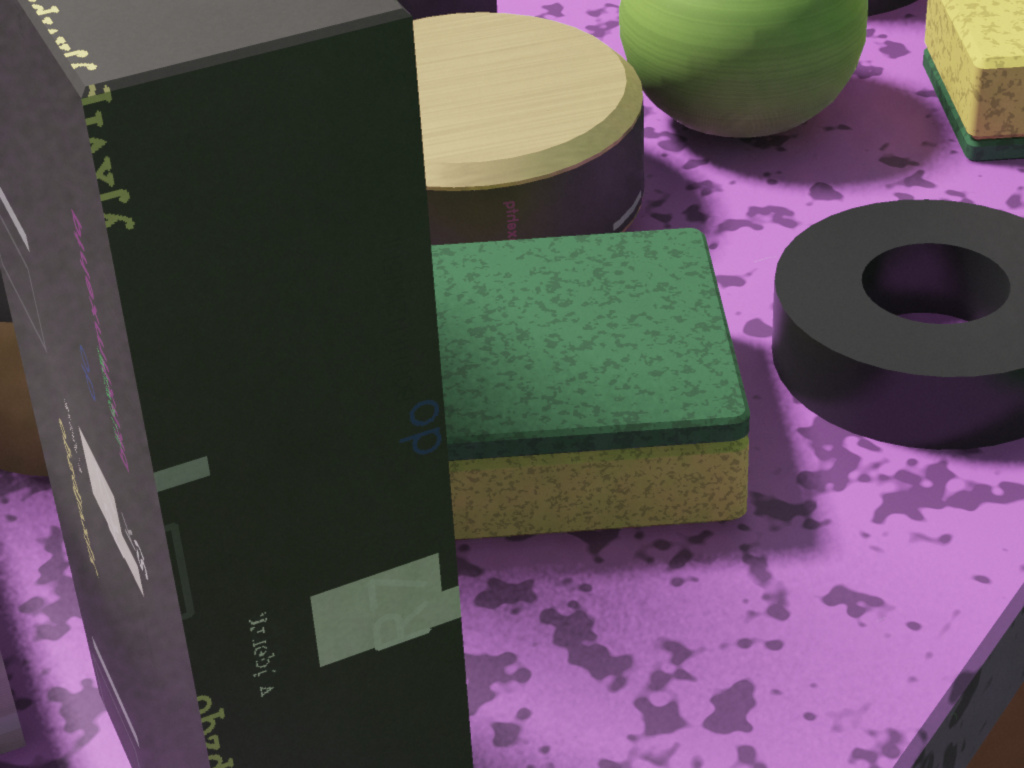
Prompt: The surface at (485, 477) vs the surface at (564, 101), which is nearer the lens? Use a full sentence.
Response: Of the surface at (485, 477) and the surface at (564, 101), the one in front from the camera's view is the surface at (485, 477).

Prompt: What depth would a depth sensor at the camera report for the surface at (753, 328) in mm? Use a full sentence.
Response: The surface at (753, 328) is at a depth of 463 mm.

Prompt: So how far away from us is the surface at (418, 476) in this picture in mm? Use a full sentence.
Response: Along the camera's viewing axis, the surface at (418, 476) is 252 mm out.

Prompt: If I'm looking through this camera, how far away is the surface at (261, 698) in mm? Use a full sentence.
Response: The surface at (261, 698) lies at roughly 261 mm from the camera.

